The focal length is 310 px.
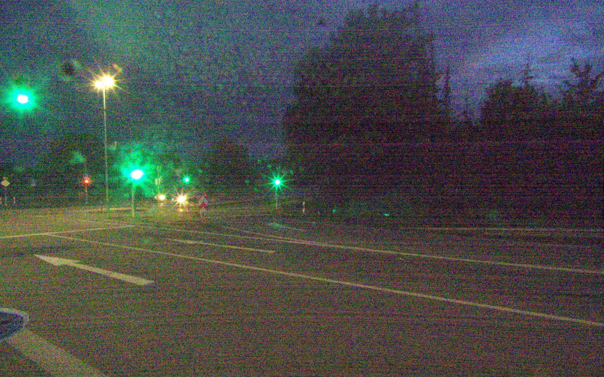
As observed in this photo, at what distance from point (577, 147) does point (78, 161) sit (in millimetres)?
61579

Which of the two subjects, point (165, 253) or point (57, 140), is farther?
point (57, 140)

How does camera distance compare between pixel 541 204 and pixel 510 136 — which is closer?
pixel 541 204

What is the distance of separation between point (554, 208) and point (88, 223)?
22295mm

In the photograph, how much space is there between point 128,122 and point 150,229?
8044mm

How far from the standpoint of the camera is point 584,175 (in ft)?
44.2

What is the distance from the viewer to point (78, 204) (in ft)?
118

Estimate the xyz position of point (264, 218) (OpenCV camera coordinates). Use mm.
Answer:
(-2466, 1498, 20161)

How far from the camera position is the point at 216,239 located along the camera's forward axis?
1056cm

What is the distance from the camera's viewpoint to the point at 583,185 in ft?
43.8

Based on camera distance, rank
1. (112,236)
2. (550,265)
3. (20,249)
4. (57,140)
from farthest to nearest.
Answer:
(57,140) → (112,236) → (20,249) → (550,265)

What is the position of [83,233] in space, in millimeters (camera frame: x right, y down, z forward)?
(-8256, 1441, 11654)

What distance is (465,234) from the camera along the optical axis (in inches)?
475

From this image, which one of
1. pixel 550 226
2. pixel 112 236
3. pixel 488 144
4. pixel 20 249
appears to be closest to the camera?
pixel 20 249

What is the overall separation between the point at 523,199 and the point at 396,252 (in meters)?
9.90

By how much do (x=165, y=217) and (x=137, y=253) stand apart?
1040cm

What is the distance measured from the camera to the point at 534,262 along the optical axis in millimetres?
7313

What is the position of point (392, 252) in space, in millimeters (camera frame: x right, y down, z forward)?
(2479, 1532, 8507)

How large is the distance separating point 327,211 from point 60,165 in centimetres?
4991

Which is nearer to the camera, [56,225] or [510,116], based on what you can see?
[56,225]

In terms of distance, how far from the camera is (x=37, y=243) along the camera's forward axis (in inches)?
373

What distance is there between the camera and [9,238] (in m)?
10.5

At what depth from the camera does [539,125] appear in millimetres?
15253
